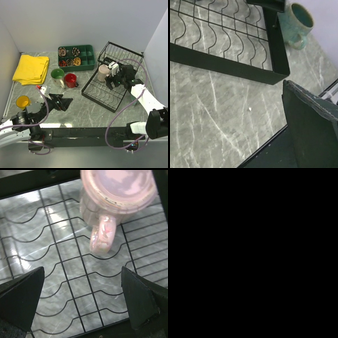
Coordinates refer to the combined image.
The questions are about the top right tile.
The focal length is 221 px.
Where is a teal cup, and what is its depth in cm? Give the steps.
Position in the image: (297, 25)
Edge pixels: (291, 3), (302, 48)
Apparent span = sqrt((302 - 291)**2 + (48 - 3)**2) = 46 px
True span ~ 12.8 cm
Depth = focal length * true span / apparent span = 221 * 12.8 / 46 = 61.5 cm
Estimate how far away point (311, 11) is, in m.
0.78
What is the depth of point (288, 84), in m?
0.13
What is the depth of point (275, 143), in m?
0.46
